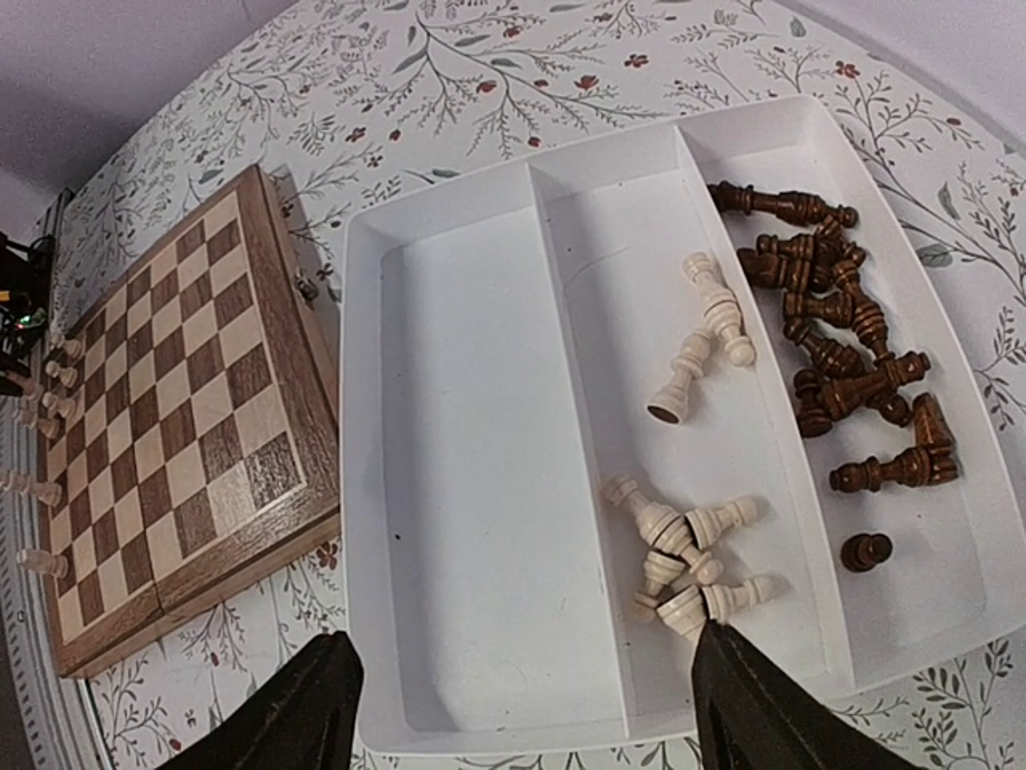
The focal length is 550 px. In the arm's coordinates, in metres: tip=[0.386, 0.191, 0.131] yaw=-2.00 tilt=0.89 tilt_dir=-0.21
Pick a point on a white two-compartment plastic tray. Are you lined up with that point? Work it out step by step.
White two-compartment plastic tray: at (521, 308)
Where the gripper would land if lowered straight down: (601, 631)
Gap right in the image ~ -0.029 m
Gap up in the image ~ 0.153 m
Image right, in the arm's axes = (cos(yaw), sin(yaw)) = (cos(-2.00), sin(-2.00)) = (-0.416, -0.909)
Image up, in the arm's axes = (-sin(yaw), cos(yaw)) = (0.909, -0.416)
Move = gap right * image right + gap up * image up = -0.029 * (-0.416, -0.909) + 0.153 * (0.909, -0.416) = (0.151, -0.037) m
New position = tip + move = (0.386, 0.191) + (0.151, -0.037) = (0.537, 0.154) m
Length of the move = sqrt(0.151**2 + (-0.037)**2) = 0.155 m
Lined up (within 0.02 m)? 0.155 >= 0.02, so no
